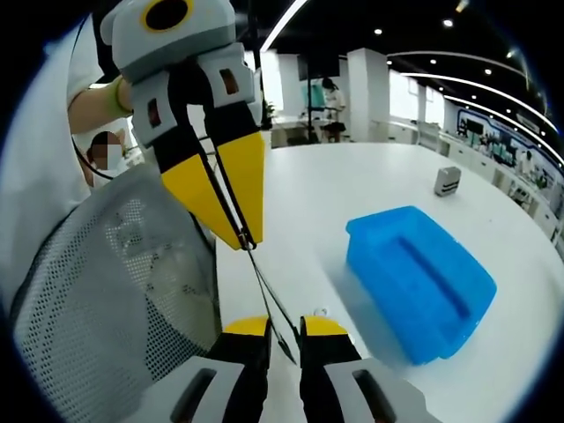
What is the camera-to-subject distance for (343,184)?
0.389m

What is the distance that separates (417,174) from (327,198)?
354 millimetres

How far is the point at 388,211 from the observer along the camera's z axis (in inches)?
7.95

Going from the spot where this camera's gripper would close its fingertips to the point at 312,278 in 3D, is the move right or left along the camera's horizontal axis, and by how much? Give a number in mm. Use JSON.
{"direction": "right", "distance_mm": 27}

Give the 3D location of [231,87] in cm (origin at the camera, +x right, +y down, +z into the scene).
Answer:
(-2.7, -7.0, 7.2)

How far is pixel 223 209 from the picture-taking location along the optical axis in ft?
0.236

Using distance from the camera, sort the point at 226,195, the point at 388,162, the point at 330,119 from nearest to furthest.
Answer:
the point at 226,195, the point at 388,162, the point at 330,119

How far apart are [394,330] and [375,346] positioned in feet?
0.081

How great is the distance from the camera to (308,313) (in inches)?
6.49

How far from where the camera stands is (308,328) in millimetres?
85

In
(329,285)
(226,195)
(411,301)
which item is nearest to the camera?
(411,301)

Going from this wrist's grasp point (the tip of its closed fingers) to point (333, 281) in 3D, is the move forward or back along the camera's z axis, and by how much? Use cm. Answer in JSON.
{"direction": "forward", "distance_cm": 6.7}

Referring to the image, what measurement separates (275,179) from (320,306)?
1.078 feet

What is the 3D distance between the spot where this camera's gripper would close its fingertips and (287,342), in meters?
0.044

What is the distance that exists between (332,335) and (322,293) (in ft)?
0.359

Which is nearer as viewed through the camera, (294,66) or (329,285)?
(329,285)

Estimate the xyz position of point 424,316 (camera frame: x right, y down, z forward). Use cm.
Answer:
(10.3, 6.6, 9.6)

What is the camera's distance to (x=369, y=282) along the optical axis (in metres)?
0.169

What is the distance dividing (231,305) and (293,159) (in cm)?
48.1

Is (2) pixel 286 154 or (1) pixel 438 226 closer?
(1) pixel 438 226

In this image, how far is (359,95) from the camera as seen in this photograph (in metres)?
2.893

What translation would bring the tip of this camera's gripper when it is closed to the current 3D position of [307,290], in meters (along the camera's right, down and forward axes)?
(0.021, 0.005, 0.061)

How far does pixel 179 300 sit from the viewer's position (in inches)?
6.23

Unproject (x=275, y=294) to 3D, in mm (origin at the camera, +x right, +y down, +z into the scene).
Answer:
(-9, 70, 183)

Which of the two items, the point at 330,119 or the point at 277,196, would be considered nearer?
the point at 277,196

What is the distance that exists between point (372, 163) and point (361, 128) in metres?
3.584

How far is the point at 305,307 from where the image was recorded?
0.561ft
